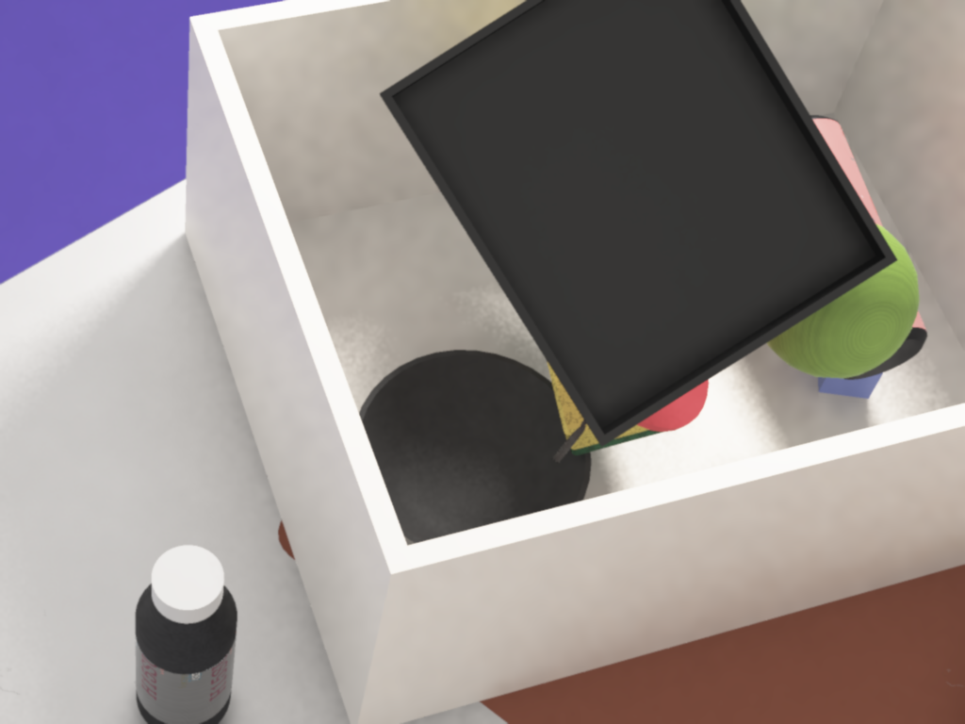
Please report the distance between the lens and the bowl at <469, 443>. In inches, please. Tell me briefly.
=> 40.6 inches or so.
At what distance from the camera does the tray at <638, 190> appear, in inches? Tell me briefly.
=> Somewhere near 35.7 inches.
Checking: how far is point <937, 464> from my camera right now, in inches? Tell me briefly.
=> 35.7 inches from the camera.
